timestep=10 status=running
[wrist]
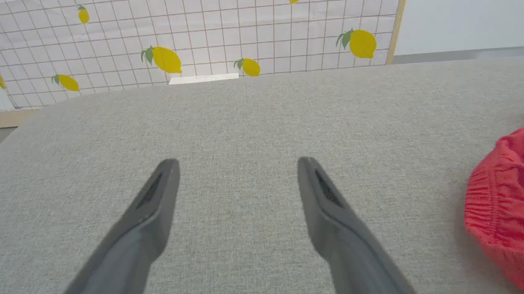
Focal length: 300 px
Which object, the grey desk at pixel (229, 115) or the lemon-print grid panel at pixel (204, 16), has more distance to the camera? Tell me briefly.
That's the lemon-print grid panel.
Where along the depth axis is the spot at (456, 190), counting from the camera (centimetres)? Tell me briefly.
24.3 cm or so.
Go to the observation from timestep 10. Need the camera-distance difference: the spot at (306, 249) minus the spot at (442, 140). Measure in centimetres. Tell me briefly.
Looks like -8.4 cm.
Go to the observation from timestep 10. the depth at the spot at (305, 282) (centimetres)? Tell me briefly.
It's roughly 19.1 cm from the lens.
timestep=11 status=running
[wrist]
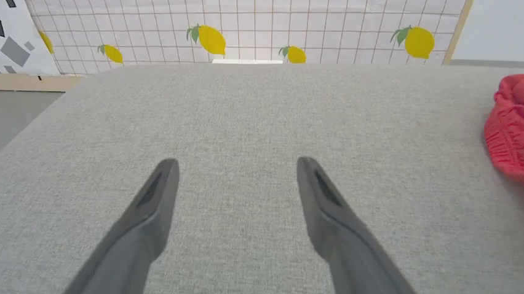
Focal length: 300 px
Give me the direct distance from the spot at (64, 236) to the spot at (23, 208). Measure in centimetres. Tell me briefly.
About 5.8 cm, straight-line.
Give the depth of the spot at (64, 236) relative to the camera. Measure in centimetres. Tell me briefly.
Estimated at 20.3 cm.
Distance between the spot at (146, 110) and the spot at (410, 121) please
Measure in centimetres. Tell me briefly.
approx 27.0 cm
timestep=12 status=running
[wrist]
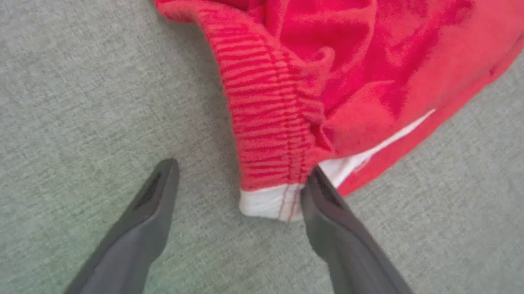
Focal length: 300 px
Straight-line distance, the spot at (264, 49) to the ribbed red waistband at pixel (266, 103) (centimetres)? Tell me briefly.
My estimate is 1.6 cm.
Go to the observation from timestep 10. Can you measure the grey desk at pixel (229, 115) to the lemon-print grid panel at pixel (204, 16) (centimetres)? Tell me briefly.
approx 61.2 cm
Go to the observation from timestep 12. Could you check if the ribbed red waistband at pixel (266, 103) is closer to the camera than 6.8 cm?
no
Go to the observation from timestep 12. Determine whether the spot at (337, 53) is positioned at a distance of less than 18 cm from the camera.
yes
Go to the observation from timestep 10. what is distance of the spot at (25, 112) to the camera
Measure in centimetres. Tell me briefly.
It's roughly 96.7 cm from the lens.
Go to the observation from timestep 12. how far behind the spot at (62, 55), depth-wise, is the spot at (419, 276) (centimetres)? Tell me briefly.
Estimated 3.0 cm.
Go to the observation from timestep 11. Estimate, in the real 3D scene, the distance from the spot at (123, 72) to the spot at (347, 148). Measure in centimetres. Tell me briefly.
Roughly 33.4 cm in a straight line.
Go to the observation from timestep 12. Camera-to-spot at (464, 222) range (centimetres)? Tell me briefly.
The depth is 13.6 cm.
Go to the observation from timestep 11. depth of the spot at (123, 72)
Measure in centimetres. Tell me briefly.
About 42.2 cm from the camera.
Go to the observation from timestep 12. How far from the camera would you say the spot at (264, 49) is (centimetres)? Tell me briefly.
Somewhere near 9.2 cm.
